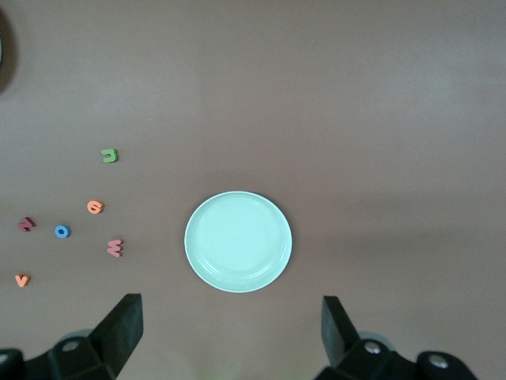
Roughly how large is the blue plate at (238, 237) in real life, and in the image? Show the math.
True size ≈ 19.7 cm
Edge pixels: (185, 242), (291, 242)
Size in the image = 291 - 185 = 106 px
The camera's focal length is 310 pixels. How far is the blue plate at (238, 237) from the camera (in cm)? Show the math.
Depth = focal length * true size / size in the image = 310 * 19.7 / 106 = 57.6 cm
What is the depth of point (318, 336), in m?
0.625
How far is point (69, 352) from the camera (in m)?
0.102
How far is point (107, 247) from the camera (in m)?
0.598
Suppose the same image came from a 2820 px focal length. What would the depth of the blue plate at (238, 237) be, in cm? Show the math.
Depth = focal length * true size / size in the image = 2820 * 19.7 / 106 = 524.1 cm
